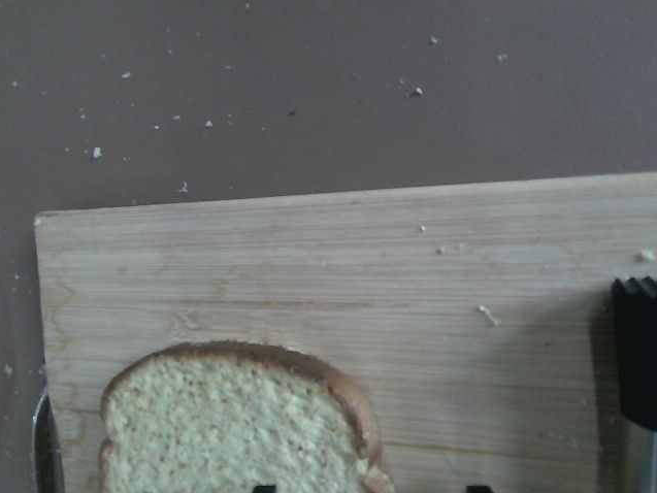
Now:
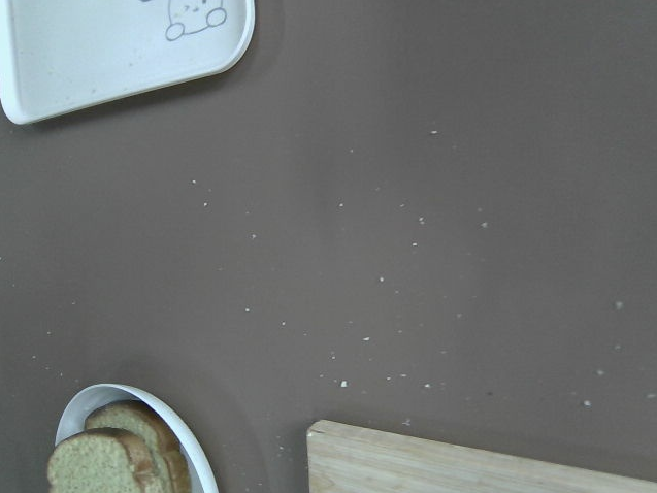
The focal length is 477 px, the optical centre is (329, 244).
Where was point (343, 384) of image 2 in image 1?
[96, 152]
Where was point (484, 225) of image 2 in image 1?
out of view
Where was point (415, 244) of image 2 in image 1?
out of view
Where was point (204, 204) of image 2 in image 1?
out of view
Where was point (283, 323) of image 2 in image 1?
[15, 84]
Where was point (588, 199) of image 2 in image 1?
out of view
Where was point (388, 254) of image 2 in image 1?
out of view
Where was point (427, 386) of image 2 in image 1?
[208, 127]
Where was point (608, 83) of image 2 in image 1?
out of view
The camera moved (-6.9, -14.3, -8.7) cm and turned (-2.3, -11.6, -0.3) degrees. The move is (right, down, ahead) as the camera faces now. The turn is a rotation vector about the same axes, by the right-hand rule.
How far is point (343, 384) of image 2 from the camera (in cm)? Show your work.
In image 1: (96, 152)
Lens distortion: small
Corrected for the turn = (96, 152) rotated by (2.3, 11.6, 0.3) degrees = (205, 138)
Disparity in y = 138 - 384 = -246 px
Pixels from centre = 138 - 244 = -106 px
Depth = (focal length * move down - pixels from centre * move ahead) / disparity = (477 * (-14.3) - (-106) * (-8.7)) / (-246) = (-6821.1 - 922.2) / (-246) = -7743.3 / (-246) = 31.5 cm
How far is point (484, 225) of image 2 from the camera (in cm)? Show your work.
In image 1: out of view, so can't triangulate
Depth ≈ 26.6 cm
